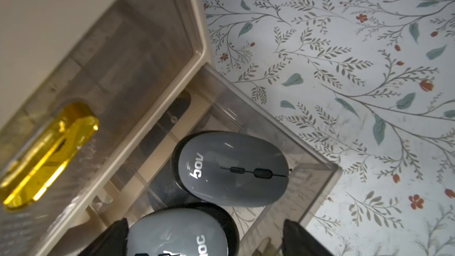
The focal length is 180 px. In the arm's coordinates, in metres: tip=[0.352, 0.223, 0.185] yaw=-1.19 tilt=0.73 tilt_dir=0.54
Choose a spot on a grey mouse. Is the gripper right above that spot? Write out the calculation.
Grey mouse: pixel (230, 168)
Spot straight below the gripper: (219, 210)
Offset right in the picture ≈ 0.011 m
Offset up in the picture ≈ 0.035 m
Picture right, in the arm's axes = (cos(yaw), sin(yaw)) = (cos(-1.19), sin(-1.19)) = (0.372, -0.928)
Picture up, in the arm's axes = (-sin(yaw), cos(yaw)) = (0.928, 0.372)
Move = offset right * picture right + offset up * picture up = 0.011 * (0.372, -0.928) + 0.035 * (0.928, 0.372) = (0.037, 0.003) m
Goal = tip + move = (0.352, 0.223) + (0.037, 0.003) = (0.389, 0.226) m
Length of the move = sqrt(0.037^2 + 0.003^2) = 0.037 m
Lined up (within 0.02 m)? 0.037 >= 0.02, so no
